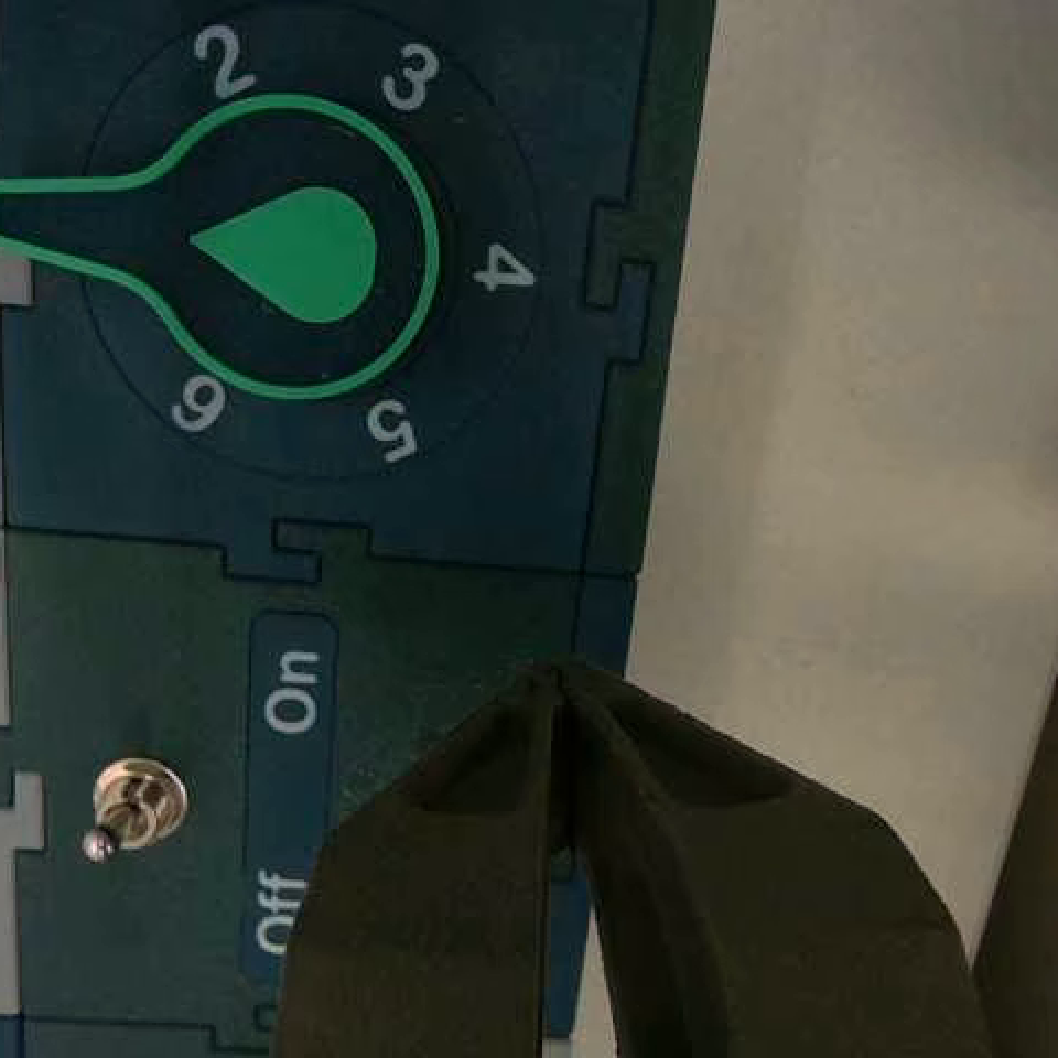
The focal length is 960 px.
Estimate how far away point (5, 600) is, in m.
0.166
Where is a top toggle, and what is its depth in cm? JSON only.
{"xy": [137, 801], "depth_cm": 17.2}
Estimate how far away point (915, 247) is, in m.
0.244
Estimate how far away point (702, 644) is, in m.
0.267
